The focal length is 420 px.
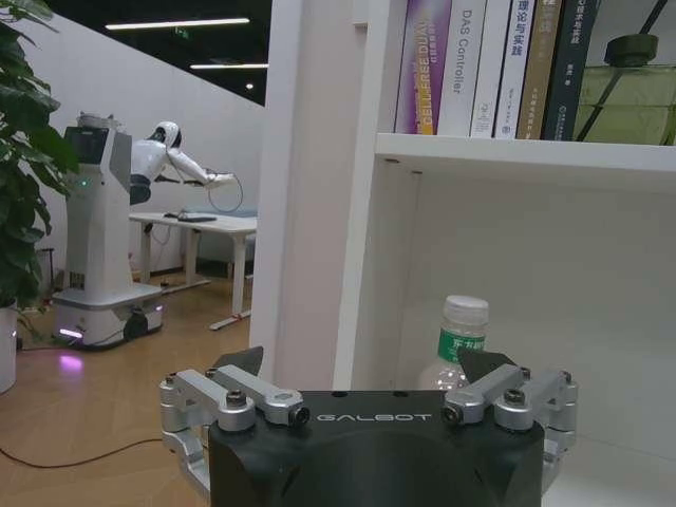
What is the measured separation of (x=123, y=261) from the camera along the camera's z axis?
2.47 m

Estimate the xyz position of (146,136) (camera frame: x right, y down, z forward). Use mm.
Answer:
(-1839, -1158, 3938)

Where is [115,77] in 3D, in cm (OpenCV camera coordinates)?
(-196.9, -159.1, 362.8)

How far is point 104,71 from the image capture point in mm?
3527

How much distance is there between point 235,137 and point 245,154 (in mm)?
269

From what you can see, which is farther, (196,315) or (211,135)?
(211,135)

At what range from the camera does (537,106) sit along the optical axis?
36.2 cm

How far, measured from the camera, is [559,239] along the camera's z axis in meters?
0.53

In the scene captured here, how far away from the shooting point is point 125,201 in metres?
2.42

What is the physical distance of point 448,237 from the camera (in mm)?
580

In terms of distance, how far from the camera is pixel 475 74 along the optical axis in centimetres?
38.1

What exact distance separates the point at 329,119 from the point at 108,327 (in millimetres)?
2264

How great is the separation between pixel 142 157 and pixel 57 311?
3.368ft

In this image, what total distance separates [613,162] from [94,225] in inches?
99.85

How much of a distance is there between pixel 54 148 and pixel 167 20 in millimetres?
4960

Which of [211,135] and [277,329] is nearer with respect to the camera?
[277,329]

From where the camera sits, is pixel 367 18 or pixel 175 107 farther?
pixel 175 107

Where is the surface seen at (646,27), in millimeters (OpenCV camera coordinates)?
(293, -219, 392)

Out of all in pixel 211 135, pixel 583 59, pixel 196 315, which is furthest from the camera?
pixel 211 135

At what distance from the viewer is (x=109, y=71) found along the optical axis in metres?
3.58

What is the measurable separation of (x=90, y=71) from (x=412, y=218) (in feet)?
12.75

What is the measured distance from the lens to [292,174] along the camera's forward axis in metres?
0.67

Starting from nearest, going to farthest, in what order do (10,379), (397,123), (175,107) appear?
(397,123) → (10,379) → (175,107)
